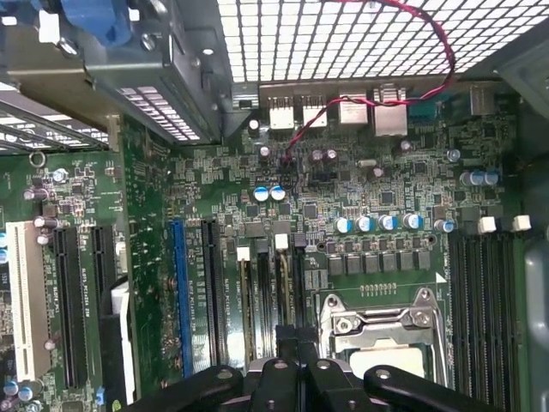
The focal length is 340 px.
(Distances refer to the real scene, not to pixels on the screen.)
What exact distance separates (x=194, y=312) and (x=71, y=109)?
0.13 m

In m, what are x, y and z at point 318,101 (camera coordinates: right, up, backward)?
(0.024, 0.058, -0.181)

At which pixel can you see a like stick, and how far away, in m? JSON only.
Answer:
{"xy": [250, 293], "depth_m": 0.196}

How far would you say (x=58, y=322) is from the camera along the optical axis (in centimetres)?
19.4

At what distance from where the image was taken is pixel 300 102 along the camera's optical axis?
18.2 cm

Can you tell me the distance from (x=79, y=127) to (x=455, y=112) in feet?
0.64

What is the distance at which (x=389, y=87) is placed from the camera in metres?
0.17

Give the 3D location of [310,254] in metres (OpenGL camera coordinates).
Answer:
(0.022, -0.025, -0.199)

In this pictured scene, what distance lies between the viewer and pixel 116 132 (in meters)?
0.13

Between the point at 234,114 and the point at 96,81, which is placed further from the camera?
the point at 234,114

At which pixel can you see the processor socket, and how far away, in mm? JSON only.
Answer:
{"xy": [382, 330], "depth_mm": 196}

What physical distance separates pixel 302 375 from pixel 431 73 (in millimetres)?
147

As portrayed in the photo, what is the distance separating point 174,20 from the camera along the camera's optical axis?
9.2cm

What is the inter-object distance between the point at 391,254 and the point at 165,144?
13.8 cm

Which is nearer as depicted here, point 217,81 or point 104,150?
point 217,81

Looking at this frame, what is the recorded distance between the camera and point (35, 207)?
0.627ft

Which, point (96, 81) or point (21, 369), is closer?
point (96, 81)

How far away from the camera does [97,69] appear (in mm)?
87

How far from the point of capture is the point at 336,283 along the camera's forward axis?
0.20m

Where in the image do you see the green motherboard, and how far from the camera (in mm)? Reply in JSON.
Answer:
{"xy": [386, 193], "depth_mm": 200}
